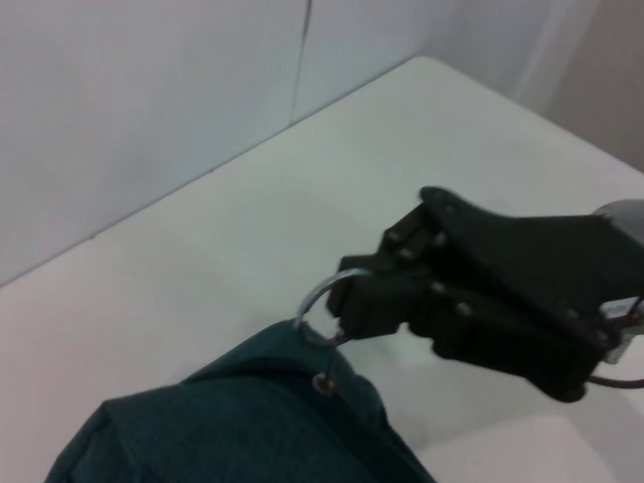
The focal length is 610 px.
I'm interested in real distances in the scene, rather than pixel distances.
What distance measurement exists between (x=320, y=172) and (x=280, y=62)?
0.109m

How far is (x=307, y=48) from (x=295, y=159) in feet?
0.341

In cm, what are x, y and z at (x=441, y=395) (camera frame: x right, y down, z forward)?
(9.3, 11.2, 45.4)

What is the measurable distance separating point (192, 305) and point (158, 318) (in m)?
0.027

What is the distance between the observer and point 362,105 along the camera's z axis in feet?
2.252

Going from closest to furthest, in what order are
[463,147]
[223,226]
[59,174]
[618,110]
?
[59,174] → [223,226] → [463,147] → [618,110]

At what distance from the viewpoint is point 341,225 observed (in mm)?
554

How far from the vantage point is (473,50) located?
35.24 inches

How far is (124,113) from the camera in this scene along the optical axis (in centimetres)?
44.5

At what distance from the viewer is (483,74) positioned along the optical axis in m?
0.985

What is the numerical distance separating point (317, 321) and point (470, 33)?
550 millimetres

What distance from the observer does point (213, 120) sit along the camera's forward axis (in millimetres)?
534

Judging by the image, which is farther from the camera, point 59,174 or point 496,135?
point 496,135

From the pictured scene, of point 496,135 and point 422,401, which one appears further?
point 496,135

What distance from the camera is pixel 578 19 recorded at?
1160 millimetres

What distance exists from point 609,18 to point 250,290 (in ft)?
3.466

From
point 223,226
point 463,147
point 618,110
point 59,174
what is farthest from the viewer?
point 618,110

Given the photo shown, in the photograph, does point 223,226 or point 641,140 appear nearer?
point 223,226

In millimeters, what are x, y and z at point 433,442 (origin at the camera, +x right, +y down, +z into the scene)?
(82, 138, 429)

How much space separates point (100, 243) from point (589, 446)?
401 mm

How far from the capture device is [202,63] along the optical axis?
477mm

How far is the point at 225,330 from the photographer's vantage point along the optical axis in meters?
0.458

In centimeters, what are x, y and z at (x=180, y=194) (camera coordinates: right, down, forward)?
(-11.9, -4.4, 54.3)
